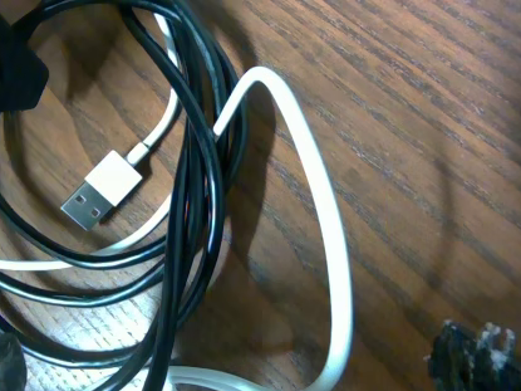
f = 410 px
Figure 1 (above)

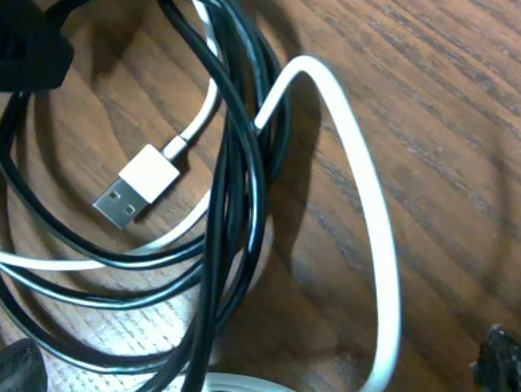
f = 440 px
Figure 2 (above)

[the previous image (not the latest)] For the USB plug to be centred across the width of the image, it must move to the right.
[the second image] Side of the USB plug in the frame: left.
